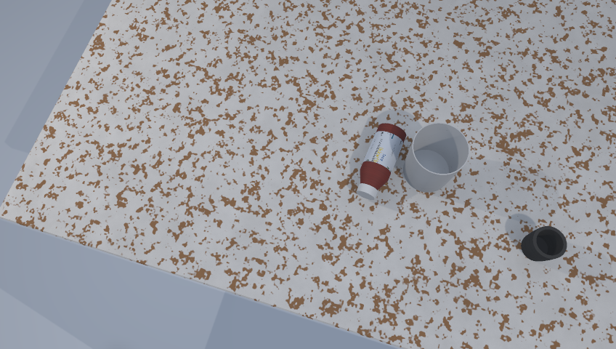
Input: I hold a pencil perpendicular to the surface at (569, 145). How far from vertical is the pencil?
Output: Around 0 deg.
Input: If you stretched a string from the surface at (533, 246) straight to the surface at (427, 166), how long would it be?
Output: Around 19.1 centimetres.
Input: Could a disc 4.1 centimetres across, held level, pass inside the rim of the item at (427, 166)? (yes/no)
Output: Yes.
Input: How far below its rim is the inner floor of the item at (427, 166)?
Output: Around 9.3 centimetres.
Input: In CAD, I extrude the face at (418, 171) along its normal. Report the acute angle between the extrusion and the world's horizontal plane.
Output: Around 1 deg.
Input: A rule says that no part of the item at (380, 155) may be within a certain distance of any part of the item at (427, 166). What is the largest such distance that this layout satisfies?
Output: Around 1.2 centimetres.
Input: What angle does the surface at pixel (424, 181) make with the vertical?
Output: Around 2 deg.
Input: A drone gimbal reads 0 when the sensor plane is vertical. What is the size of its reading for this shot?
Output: Around 71 deg.
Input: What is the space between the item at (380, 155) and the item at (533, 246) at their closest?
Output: Around 21.6 centimetres.
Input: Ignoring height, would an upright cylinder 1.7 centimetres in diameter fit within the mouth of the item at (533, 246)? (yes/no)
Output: Yes.
